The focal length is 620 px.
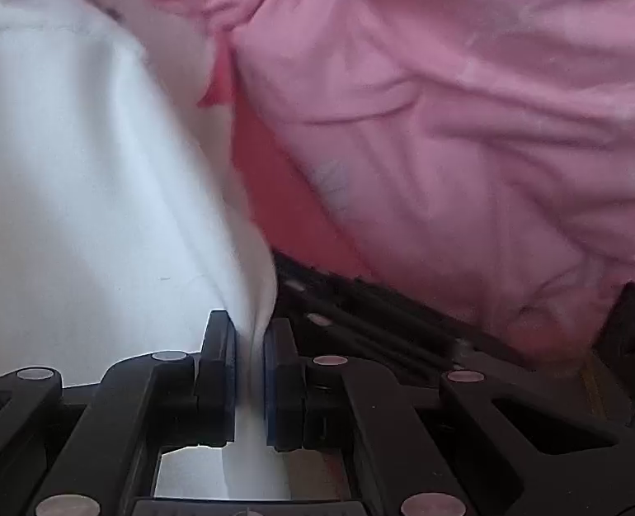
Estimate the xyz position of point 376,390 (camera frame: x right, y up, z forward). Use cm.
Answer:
(0.9, -2.1, 9.4)

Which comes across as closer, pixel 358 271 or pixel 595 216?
pixel 595 216

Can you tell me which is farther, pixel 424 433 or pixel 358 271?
pixel 358 271

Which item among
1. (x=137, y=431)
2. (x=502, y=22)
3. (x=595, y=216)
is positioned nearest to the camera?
(x=137, y=431)

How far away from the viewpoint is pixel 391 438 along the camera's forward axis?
0.079 metres

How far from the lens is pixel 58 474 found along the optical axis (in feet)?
0.219

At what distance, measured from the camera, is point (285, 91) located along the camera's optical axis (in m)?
0.272

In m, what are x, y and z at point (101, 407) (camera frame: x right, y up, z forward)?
(-0.030, -0.022, 0.082)

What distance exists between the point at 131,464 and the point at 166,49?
22.5 centimetres

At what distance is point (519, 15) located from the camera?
0.650 ft

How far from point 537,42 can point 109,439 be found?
0.196m

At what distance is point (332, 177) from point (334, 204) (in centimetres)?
1.4

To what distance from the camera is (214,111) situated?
0.255m

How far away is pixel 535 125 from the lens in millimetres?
233

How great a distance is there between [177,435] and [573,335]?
0.267 metres

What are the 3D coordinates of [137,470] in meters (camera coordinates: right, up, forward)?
(-0.022, -0.027, 0.073)

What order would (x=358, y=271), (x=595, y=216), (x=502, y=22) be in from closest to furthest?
(x=502, y=22)
(x=595, y=216)
(x=358, y=271)

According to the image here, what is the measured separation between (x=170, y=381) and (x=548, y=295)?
265 millimetres

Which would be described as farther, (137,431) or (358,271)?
(358,271)

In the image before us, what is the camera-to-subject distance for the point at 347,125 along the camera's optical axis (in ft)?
0.919

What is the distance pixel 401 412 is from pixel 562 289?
25.4cm

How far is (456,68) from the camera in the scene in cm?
23.9

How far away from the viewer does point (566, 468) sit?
71 mm
